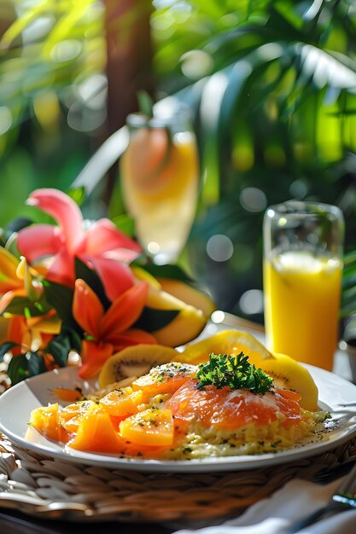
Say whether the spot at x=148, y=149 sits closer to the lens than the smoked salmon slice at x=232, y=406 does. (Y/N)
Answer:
N
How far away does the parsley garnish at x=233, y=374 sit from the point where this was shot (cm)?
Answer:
77.0 centimetres
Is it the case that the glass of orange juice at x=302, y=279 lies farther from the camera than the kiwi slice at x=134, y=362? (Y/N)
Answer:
Y
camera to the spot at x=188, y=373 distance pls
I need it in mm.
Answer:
803 millimetres
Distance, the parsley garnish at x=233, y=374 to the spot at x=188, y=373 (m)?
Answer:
0.043 metres
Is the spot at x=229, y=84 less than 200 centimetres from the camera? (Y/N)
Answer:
Y
